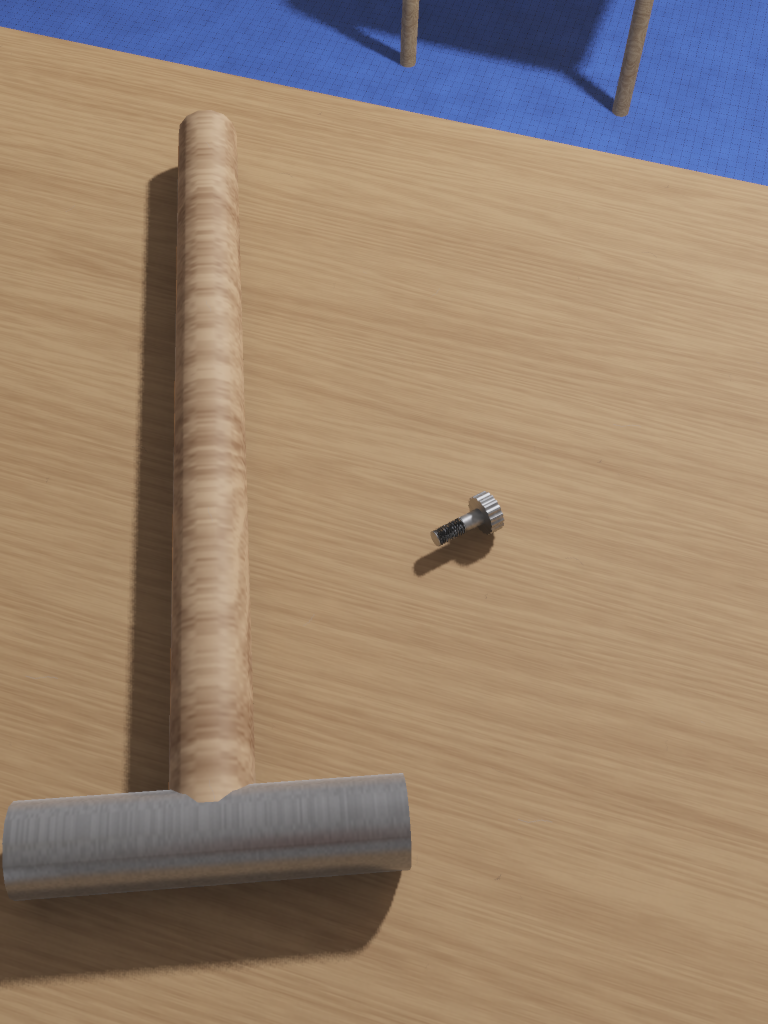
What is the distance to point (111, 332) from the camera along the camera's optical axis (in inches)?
18.54

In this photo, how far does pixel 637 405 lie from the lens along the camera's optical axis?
17.98 inches

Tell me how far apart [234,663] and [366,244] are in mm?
215

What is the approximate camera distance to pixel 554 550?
41.7 cm

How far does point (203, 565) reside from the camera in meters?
0.379

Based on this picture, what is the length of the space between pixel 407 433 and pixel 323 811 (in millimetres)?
160

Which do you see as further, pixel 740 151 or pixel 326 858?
pixel 740 151

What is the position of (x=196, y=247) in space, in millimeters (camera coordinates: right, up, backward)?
(-72, 101, -464)

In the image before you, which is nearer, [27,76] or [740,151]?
[27,76]

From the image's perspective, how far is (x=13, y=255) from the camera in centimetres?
49.4

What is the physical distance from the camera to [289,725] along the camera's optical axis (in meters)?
0.376

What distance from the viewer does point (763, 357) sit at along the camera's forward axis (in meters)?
0.473

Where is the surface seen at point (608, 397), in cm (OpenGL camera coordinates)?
(8.5, 4.3, -45.9)

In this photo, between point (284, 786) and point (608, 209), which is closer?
point (284, 786)

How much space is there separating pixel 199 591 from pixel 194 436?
0.062 metres

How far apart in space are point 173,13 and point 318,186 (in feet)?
6.093

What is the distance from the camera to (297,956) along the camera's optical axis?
1.101 feet
